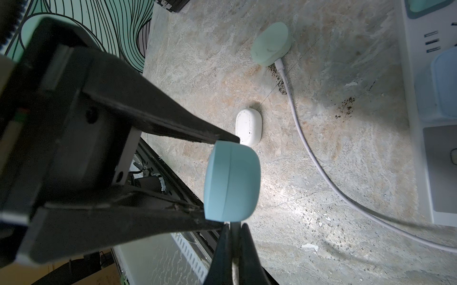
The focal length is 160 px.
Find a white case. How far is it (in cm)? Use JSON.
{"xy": [248, 127], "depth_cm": 24.7}
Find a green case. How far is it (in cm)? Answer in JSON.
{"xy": [271, 46], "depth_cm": 22.6}
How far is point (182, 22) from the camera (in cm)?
39.3
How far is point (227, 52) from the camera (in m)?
0.309
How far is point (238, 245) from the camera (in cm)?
8.0
